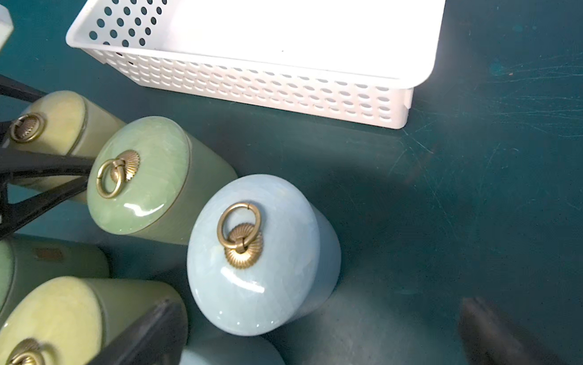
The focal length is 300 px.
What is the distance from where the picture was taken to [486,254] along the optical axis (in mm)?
214

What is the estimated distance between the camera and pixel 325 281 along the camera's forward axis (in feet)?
0.664

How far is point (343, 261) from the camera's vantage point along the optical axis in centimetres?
24.3

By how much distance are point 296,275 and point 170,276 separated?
16.3cm

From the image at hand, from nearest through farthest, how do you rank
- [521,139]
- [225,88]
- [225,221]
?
[225,221]
[521,139]
[225,88]

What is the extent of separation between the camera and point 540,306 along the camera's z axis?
0.197 m

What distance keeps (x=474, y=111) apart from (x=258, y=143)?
0.198m

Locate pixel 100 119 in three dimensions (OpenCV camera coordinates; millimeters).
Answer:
(-160, -51, 263)

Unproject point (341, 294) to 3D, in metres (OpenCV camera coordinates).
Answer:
(0.040, 0.079, 0.237)

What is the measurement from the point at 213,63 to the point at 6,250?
0.193 meters

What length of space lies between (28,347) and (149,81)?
9.58 inches

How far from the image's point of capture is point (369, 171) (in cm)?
25.6

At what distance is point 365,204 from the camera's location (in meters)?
0.249

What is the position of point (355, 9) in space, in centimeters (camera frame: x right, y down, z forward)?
(7.1, -17.7, 30.7)

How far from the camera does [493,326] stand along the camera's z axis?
0.079 meters

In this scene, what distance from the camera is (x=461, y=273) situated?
215mm

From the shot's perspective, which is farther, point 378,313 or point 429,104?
point 429,104

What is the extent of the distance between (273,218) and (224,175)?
4.08 inches

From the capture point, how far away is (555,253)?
0.201 meters

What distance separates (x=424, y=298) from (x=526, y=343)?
16.0 centimetres

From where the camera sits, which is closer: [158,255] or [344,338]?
[344,338]

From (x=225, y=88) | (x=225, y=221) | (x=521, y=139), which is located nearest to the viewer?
(x=225, y=221)

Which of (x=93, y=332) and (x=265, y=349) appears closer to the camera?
(x=93, y=332)
